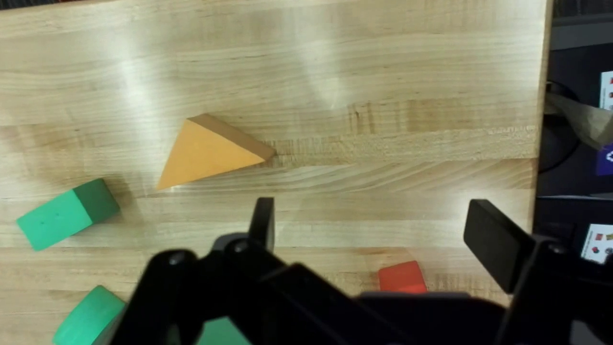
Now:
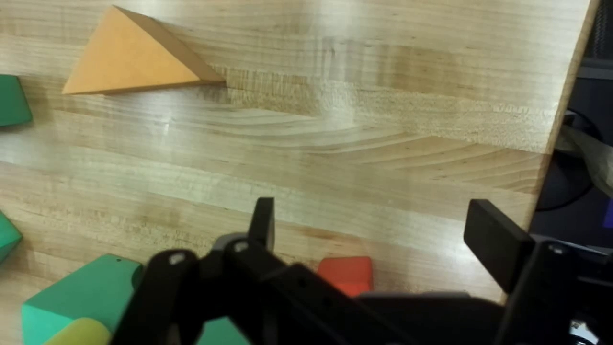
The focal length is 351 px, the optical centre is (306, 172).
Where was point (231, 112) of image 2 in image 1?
[284, 173]
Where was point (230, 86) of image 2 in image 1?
[280, 153]
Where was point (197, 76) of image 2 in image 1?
[262, 158]
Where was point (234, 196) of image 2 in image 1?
[298, 236]
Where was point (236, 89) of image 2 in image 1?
[285, 155]
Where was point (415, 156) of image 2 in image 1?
[436, 178]
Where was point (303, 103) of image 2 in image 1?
[341, 155]
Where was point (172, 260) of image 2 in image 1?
on the gripper
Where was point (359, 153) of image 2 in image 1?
[392, 184]
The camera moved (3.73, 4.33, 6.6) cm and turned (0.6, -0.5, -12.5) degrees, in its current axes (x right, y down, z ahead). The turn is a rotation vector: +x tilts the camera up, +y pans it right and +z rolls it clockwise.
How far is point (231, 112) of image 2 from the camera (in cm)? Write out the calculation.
Match in image 1: (284, 173)
Lens distortion: small
Corrected for the turn = (284, 173) rotated by (-0.6, 0.5, 12.5) degrees = (287, 172)
Disparity in y = 172 - 112 = 60 px
Pixels from centre = 172 - 172 = 0 px
Depth = (focal length × move down - pixels from centre × move ahead) / disparity = (351 × 4.33 - 0 × 6.6) / 60 = (1519.83 - 0) / 60 = 1519.83 / 60 = 25.3 cm
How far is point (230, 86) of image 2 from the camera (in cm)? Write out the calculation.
Match in image 1: (280, 153)
Lens distortion: small
Corrected for the turn = (280, 153) rotated by (-0.6, 0.5, 12.5) degrees = (287, 152)
Disparity in y = 152 - 86 = 66 px
Pixels from centre = 152 - 172 = -20 px
Depth = (focal length × move down - pixels from centre × move ahead) / disparity = (351 × 4.33 - (-20) × 6.6) / 66 = (1519.83 - (-132)) / 66 = 1651.83 / 66 = 25.0 cm
